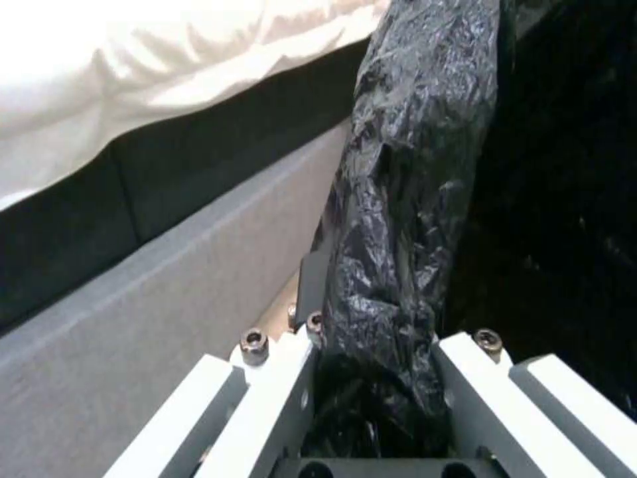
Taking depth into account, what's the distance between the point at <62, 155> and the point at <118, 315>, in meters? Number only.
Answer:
0.145
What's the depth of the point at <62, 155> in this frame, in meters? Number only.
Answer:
0.268
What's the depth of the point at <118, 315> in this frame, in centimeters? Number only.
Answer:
35.5
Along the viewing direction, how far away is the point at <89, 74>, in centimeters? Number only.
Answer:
25.6
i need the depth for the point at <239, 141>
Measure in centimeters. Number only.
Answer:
46.7
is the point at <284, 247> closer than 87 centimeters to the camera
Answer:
Yep
